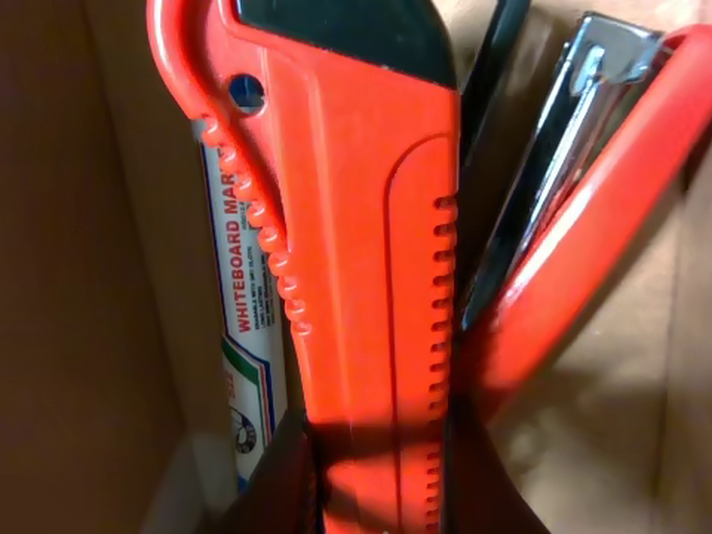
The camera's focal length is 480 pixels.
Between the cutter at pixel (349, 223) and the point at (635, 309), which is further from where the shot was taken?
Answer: I'd go with the point at (635, 309).
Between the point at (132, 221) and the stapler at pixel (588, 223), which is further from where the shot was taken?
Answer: I'd go with the point at (132, 221).
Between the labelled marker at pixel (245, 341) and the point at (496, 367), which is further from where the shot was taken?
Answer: I'd go with the labelled marker at pixel (245, 341).
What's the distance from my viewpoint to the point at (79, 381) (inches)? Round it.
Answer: About 4 inches.
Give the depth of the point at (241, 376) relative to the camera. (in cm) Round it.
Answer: Maybe 12 centimeters.
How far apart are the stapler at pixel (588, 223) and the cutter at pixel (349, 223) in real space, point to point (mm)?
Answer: It's about 47 millimeters.
